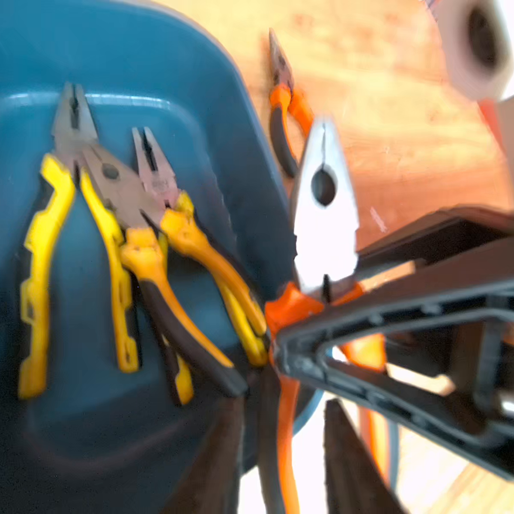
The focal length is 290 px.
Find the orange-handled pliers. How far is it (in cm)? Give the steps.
Position in the image: (287, 97)
Endpoints: (270, 103), (307, 103)
Apparent span = 307 - 270 = 37 px
Actual span ≈ 3.7 cm
Depth = focal length × actual span / apparent span = 290 × 3.7 / 37 = 29.0 cm
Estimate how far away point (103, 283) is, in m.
0.172
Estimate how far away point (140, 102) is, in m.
0.217
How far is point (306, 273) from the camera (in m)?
0.108
